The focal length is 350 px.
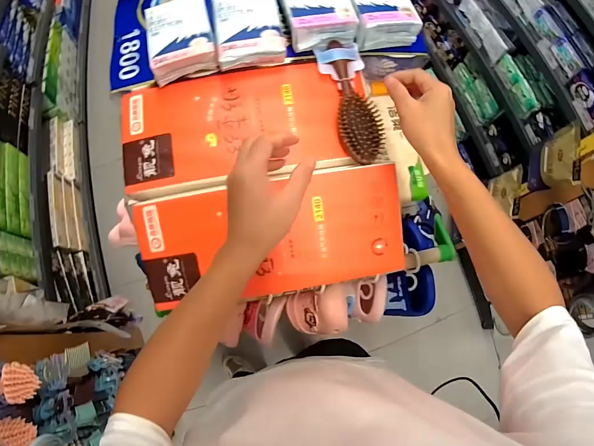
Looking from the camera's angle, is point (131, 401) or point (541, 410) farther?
point (131, 401)

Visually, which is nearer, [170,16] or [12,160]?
[170,16]

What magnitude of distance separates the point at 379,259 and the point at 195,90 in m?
0.369

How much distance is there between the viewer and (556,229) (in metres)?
0.942

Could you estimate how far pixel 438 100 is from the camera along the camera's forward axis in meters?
0.344

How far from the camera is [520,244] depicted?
30.7cm

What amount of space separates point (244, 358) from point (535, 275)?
1274 mm

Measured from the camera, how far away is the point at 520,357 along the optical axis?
0.898 ft

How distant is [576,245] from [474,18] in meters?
0.924

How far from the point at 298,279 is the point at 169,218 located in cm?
19.8

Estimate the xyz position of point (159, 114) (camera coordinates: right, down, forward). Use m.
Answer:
(-0.203, -0.159, 0.473)

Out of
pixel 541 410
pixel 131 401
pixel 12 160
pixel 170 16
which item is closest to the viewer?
pixel 541 410

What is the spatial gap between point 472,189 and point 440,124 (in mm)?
78

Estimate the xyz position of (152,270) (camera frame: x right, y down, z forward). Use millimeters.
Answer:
(-207, 68, 473)

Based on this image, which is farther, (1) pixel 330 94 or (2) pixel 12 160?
(2) pixel 12 160

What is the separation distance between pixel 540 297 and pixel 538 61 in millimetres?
1011

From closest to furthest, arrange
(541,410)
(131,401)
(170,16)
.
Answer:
(541,410) → (131,401) → (170,16)

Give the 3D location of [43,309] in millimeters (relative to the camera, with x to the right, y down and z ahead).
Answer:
(-575, 193, 627)

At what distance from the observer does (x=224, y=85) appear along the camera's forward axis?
1.598ft

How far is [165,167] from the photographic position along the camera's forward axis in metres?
0.470

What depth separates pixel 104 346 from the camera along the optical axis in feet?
3.221

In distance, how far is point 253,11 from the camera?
1.424 ft

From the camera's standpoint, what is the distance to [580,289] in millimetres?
880
